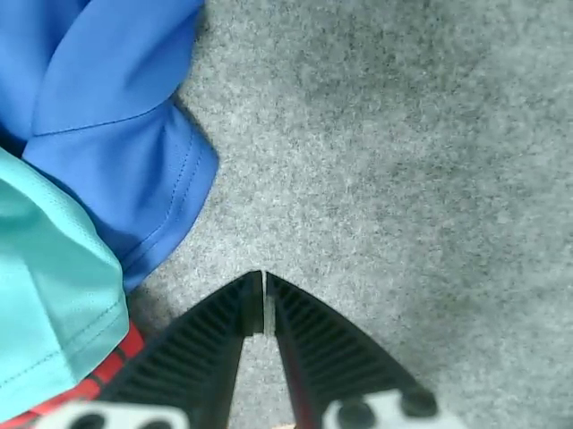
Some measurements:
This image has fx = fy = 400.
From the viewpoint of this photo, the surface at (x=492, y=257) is 8.7 inches away.
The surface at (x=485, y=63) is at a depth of 7.3 inches.
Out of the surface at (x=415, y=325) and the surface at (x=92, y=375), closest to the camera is the surface at (x=92, y=375).
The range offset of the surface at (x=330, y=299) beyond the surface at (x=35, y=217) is 2.4 inches.
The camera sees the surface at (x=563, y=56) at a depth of 7.2 inches.
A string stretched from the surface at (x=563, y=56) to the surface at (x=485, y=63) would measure 1.4 inches.
